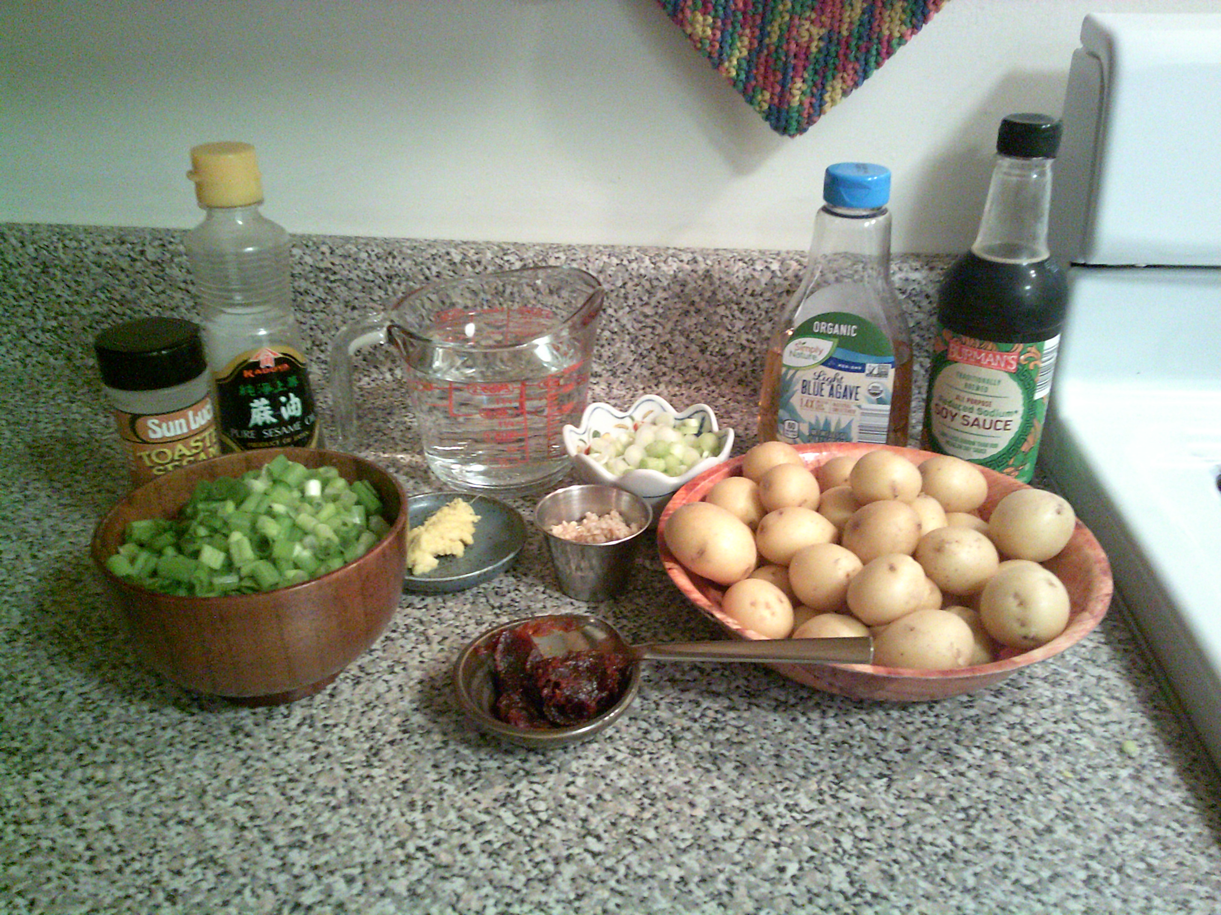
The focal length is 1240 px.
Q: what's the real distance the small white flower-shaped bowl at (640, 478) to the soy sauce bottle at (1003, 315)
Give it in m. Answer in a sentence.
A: The soy sauce bottle at (1003, 315) lies at a distance from the small white flower-shaped bowl at (640, 478) of about 0.218 meters.
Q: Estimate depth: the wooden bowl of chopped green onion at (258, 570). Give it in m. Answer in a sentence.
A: The photo places the wooden bowl of chopped green onion at (258, 570) at a depth of 0.590 meters.
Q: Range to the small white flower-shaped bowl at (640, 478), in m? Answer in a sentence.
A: From the lens, the small white flower-shaped bowl at (640, 478) is about 0.703 meters away.
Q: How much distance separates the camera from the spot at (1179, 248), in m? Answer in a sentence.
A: The spot at (1179, 248) lies at roughly 0.733 meters from the camera.
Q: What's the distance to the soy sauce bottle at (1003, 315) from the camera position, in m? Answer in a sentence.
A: The depth at the soy sauce bottle at (1003, 315) is 0.677 meters.
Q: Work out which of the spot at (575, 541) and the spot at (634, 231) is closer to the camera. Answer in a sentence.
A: Of the spot at (575, 541) and the spot at (634, 231), the shallower in depth is the spot at (575, 541).
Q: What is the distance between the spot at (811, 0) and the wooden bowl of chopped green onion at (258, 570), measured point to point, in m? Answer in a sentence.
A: The direct distance between the spot at (811, 0) and the wooden bowl of chopped green onion at (258, 570) works out to 0.448 meters.
